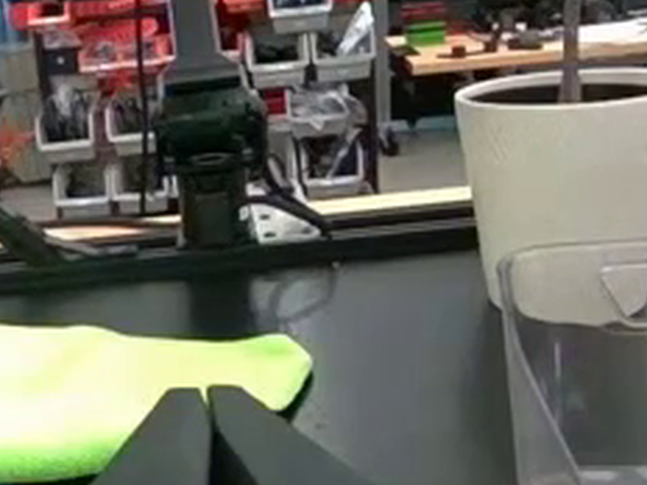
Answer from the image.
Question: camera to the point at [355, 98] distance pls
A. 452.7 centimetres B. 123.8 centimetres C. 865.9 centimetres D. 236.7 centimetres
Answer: D. 236.7 centimetres

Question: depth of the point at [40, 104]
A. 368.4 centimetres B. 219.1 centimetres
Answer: B. 219.1 centimetres

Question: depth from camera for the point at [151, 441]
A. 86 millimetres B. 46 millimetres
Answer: A. 86 millimetres

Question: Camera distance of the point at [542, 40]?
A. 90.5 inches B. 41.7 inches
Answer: A. 90.5 inches

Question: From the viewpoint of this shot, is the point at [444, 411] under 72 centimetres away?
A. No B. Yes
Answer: B. Yes

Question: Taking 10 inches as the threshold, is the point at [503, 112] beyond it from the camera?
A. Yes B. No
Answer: A. Yes

